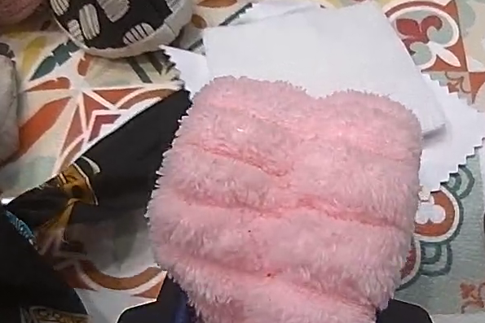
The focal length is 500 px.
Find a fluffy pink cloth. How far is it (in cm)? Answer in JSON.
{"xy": [284, 202], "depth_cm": 9.4}
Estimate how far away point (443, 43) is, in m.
0.208
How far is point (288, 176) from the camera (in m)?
0.096
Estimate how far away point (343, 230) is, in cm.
8.8
